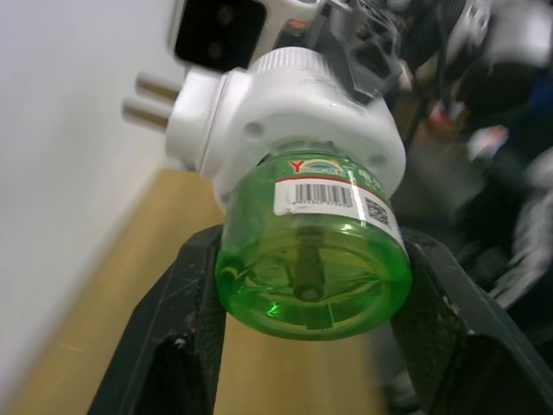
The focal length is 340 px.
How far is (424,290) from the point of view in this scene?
0.222ft

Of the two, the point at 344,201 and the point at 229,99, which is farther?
the point at 229,99

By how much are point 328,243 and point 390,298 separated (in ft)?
0.067

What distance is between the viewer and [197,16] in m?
0.161

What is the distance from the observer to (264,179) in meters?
0.078

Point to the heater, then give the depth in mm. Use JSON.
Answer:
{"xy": [294, 113], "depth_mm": 92}

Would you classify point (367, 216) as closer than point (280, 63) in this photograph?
Yes

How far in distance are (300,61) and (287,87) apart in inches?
0.68

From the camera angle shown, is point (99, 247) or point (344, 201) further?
point (99, 247)

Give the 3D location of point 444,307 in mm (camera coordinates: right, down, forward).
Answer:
(31, 19, 63)

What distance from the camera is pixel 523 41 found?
0.235 metres

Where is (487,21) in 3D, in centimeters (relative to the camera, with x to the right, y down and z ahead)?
(15.4, -13.2, 24.4)

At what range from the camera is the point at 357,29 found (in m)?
0.113

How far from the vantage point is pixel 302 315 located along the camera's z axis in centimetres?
7.8

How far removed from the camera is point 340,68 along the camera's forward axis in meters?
0.107

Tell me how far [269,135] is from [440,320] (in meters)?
0.062

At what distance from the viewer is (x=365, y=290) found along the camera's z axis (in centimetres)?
7.4
